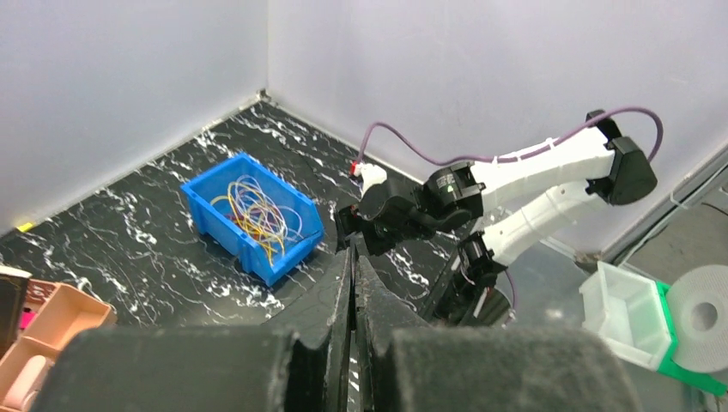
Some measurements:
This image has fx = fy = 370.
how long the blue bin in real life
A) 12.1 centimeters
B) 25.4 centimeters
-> B)
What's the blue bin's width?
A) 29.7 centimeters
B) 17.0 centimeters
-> B)
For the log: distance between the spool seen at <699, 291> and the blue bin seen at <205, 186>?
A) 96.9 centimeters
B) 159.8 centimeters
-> A)
